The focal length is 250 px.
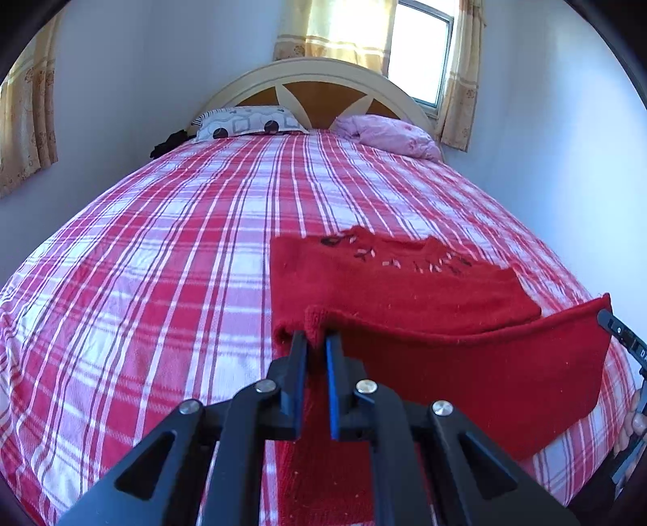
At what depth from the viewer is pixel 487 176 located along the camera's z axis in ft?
5.356

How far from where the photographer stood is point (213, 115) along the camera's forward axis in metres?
0.998

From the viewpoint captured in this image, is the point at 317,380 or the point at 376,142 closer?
the point at 317,380

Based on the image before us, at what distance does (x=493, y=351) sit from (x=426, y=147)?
126.3 cm

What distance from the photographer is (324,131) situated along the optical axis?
1.353m

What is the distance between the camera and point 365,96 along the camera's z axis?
52.19 inches

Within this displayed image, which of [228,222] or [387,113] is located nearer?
[228,222]

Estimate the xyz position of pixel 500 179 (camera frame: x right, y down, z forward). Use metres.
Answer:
(1.483, -0.784, 1.486)

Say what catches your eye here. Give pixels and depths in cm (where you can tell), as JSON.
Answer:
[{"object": "pink pillow", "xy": [388, 134], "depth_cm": 107.8}, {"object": "headboard", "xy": [324, 87], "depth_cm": 128.5}, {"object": "patterned pillow", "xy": [247, 124], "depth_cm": 105.2}, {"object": "small red knitted sweater", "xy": [404, 283]}]

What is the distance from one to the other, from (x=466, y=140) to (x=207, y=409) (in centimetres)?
211.2

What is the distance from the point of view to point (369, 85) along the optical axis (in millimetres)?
1272

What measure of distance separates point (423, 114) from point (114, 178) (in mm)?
2227

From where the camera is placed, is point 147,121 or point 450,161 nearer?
point 147,121

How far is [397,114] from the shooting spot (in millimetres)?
1396

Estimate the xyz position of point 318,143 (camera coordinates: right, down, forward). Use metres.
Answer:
(0.008, -0.571, 0.959)

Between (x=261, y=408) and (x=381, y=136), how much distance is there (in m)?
1.316

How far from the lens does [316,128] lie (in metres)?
1.451

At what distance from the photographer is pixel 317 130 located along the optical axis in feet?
4.463
